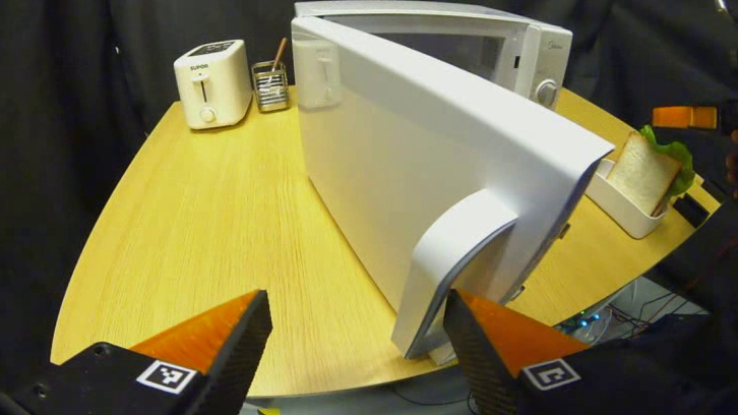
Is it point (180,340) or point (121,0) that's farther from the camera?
Point (121,0).
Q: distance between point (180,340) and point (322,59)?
0.248 m.
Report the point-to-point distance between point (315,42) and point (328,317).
0.285 m.
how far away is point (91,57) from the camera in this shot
0.456 m.
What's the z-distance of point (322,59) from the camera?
0.243 m.
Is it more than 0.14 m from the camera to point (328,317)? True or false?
True.
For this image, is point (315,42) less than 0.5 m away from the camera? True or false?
True.
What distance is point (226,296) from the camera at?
0.299 m.
